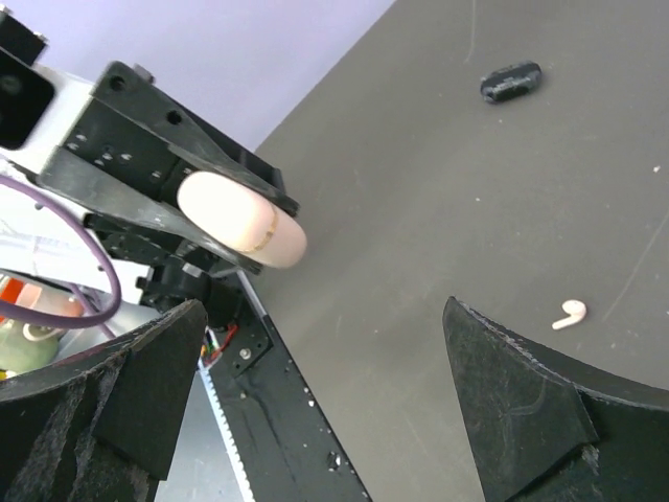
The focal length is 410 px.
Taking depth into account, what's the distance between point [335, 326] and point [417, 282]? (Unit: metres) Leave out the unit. 0.112
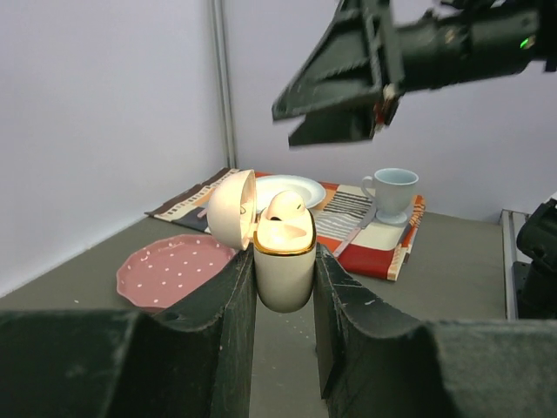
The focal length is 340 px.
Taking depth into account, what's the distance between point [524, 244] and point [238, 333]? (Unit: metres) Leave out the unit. 0.485
